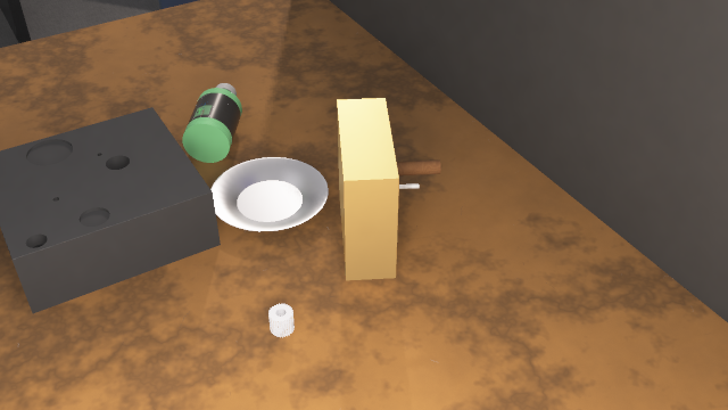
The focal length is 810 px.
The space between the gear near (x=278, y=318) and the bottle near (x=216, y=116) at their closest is 28.0 cm.
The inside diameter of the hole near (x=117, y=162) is 2.7 cm.
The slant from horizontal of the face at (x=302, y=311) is 0 deg.
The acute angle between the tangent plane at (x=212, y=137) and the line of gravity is 0 deg.
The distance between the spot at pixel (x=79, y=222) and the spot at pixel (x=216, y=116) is 25.2 cm.
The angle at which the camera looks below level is 40 deg.
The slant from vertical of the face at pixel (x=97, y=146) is 90 deg.
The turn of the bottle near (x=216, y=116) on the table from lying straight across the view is 86 deg.
